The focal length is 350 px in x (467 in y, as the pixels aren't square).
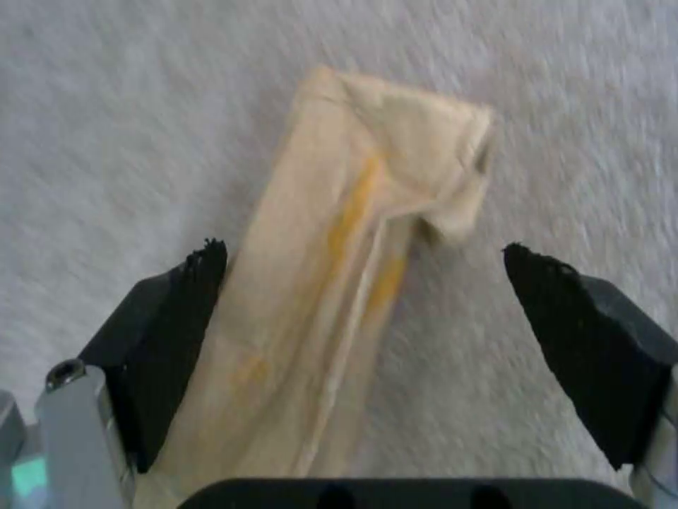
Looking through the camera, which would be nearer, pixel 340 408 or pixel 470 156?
pixel 470 156

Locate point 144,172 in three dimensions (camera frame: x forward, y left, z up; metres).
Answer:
(0.193, 0.110, 0.035)

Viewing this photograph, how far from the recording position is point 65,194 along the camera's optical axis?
19.3 cm

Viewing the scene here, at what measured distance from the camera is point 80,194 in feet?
0.631

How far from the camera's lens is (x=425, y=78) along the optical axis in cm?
19.4

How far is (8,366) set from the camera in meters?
0.174

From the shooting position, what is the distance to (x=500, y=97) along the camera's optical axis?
0.189m

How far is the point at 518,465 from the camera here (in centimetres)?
15.0

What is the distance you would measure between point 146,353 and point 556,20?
0.787 ft

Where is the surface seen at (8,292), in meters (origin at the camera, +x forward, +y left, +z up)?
(0.183, 0.177, -0.015)

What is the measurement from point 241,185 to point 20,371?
0.132 meters

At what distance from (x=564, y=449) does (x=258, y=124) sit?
19.3 centimetres

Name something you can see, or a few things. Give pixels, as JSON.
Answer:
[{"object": "tan crumpled paper bag", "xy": [395, 142]}]

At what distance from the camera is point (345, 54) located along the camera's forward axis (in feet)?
0.659

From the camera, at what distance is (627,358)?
78mm

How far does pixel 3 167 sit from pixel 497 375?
283 millimetres

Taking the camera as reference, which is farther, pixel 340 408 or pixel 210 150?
pixel 210 150
